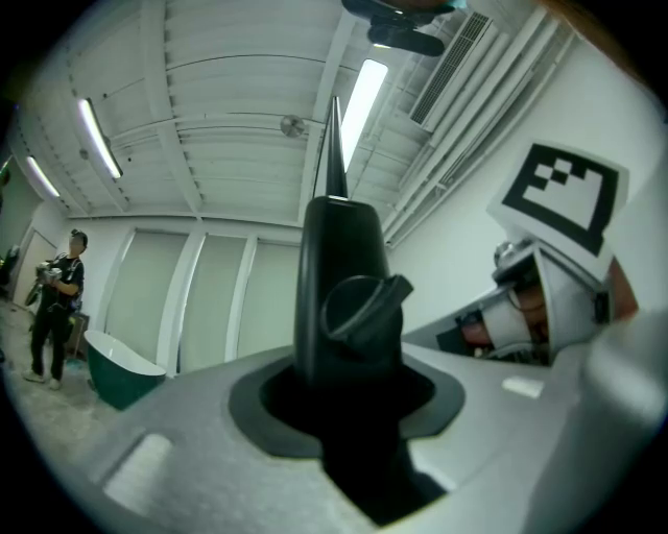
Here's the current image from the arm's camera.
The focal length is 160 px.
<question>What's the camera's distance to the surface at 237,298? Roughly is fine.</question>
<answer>1.6 metres.</answer>
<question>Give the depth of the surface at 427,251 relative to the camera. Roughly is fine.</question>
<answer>1.7 metres.</answer>
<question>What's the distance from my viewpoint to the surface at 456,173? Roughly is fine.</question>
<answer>1.3 metres.</answer>
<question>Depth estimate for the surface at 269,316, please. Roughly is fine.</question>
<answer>1.7 metres.</answer>
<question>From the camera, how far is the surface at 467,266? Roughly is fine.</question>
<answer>1.2 metres.</answer>
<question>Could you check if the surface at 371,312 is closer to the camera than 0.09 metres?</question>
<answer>Yes.</answer>
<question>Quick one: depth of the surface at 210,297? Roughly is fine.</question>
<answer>1.6 metres.</answer>
